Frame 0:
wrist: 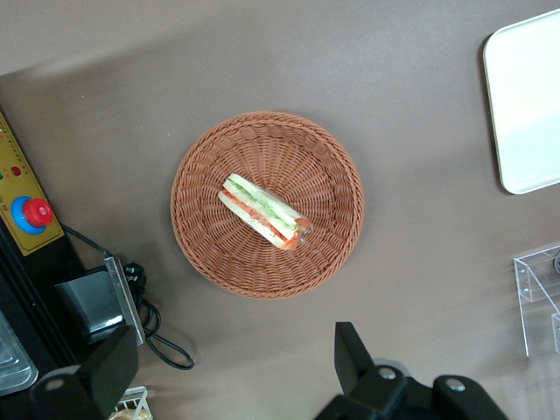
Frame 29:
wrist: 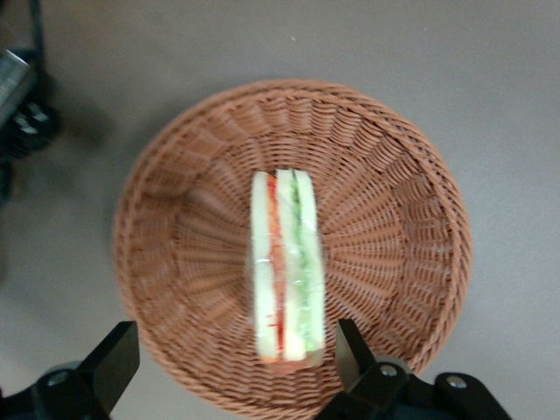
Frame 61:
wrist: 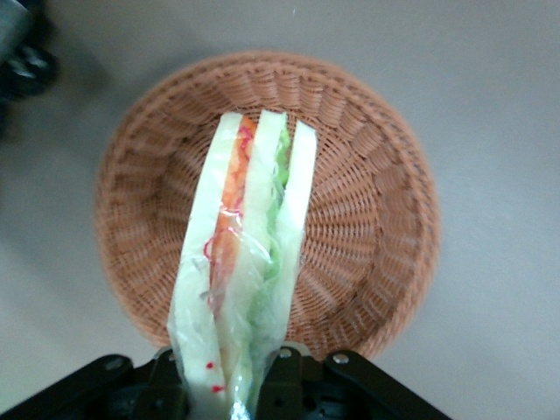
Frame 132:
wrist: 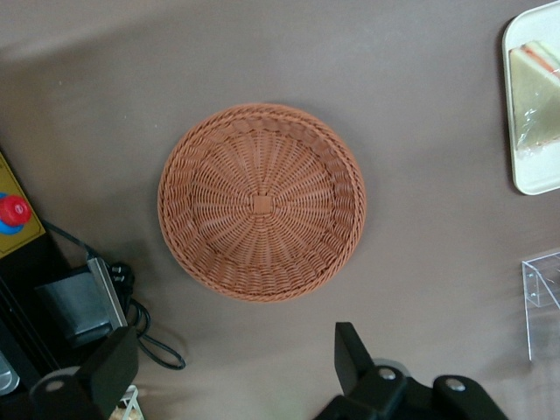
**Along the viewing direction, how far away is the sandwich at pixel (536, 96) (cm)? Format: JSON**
{"result_cm": 48.9}

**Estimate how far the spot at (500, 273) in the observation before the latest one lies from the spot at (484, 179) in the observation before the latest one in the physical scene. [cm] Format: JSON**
{"result_cm": 9.5}

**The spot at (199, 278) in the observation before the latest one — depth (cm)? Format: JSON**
{"result_cm": 11.1}

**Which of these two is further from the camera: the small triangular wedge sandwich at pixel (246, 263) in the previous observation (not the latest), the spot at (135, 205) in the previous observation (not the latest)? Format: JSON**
{"result": "spot at (135, 205) in the previous observation (not the latest)"}

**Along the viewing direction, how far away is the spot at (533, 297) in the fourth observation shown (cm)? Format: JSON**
{"result_cm": 60.1}

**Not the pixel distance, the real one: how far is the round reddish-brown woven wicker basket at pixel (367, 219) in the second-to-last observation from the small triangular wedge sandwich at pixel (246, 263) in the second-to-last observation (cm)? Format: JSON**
{"result_cm": 21.9}

